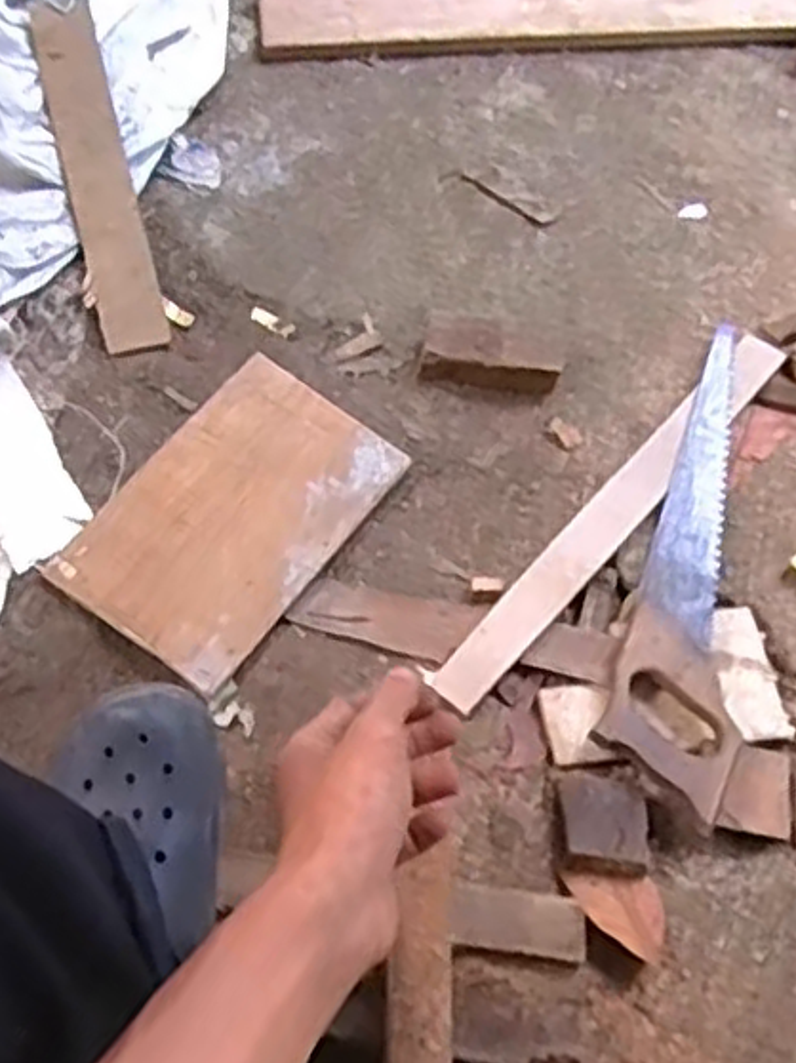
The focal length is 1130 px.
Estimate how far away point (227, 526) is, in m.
0.92
